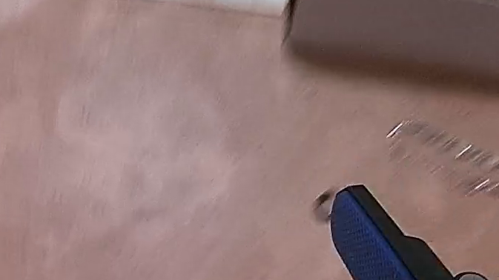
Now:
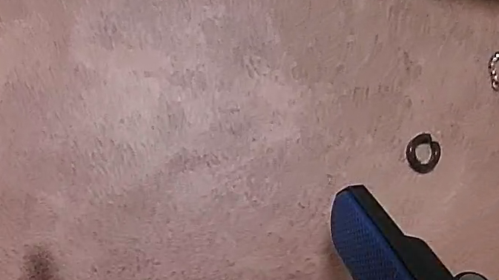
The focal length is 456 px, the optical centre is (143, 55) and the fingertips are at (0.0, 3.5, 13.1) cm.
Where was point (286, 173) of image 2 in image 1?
[219, 223]
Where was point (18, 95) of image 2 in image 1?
[14, 160]
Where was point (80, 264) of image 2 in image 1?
out of view
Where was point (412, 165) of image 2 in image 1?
[322, 216]
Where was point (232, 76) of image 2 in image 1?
[181, 148]
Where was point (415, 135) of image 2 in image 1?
[323, 192]
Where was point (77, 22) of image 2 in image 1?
[61, 103]
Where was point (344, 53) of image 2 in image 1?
[267, 129]
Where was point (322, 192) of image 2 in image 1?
[247, 238]
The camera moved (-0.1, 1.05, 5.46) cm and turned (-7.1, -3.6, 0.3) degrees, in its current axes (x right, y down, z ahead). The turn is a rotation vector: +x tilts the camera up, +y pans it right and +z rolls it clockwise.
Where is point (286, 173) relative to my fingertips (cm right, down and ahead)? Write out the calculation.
In image 1: (219, 223)
Lens distortion: large, but it mostly cancels out here
With the camera's turn undone = (219, 223) rotated by (7.1, 3.6, -0.3) degrees = (246, 162)
Shift in x = 246 - 286 = -40 px
Pixels from centre = 246 - 143 = 103 px
Depth = (focal length × move right - pixels from centre × move ahead) / shift = (456 × (-0.1) - 103 × 5.46) / (-40) = (-45.6 - 562.38) / (-40) = -607.98 / (-40) = 15.2 cm
Right of the camera ≈ 5.1 cm
Down from the camera ≈ 4.2 cm
Offset = (right, down, depth) - fingertips = (5.1, 4.2, 15.2) - (0.0, 3.5, 13.1) = (5.1, 0.7, 2.1) cm
Would the fingertips close on that exact spot? no
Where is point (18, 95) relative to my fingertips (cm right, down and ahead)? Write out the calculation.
In image 1: (14, 160)
Lens distortion: too large to triangulate
Depth ≈ 17.9 cm
Right of the camera ≈ -5.1 cm
Down from the camera ≈ 1.6 cm
Offset = (right, down, depth) - fingertips = (-5.1, 1.6, 17.9) - (0.0, 3.5, 13.1) = (-5.1, -1.9, 4.8) cm
Would the fingertips close on that exact spot? no
